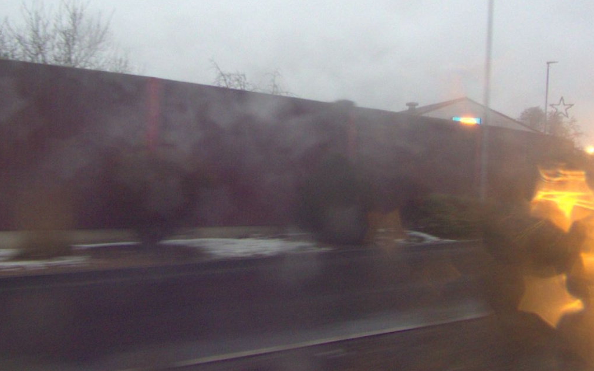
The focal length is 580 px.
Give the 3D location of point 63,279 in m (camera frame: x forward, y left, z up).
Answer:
(7.97, 3.38, -1.32)

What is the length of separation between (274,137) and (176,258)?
507 centimetres

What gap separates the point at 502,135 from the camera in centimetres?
2092

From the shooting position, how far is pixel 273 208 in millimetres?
13946

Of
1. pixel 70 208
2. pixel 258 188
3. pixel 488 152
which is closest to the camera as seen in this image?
pixel 70 208

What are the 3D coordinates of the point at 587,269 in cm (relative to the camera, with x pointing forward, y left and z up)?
(482, -216, -61)

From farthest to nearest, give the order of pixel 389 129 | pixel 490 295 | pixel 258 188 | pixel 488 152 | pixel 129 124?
pixel 488 152
pixel 389 129
pixel 258 188
pixel 129 124
pixel 490 295

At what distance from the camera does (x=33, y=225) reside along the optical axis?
8903mm

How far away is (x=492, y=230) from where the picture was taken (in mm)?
5198

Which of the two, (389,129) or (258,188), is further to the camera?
(389,129)

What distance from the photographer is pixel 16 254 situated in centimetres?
864

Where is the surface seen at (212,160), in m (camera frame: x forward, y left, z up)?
(12.65, 1.87, 0.54)

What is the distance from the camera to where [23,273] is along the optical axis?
764 cm

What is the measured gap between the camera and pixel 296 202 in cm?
1304

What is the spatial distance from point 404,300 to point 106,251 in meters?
10.2

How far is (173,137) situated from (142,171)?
1991mm

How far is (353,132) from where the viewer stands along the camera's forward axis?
15.9m

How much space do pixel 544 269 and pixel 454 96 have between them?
48523mm

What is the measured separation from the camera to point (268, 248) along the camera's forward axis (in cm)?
1112

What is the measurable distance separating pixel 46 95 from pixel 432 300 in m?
12.8

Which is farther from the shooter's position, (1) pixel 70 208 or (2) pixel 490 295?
(1) pixel 70 208

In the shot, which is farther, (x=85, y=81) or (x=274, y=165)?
(x=274, y=165)

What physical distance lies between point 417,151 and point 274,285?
639 cm
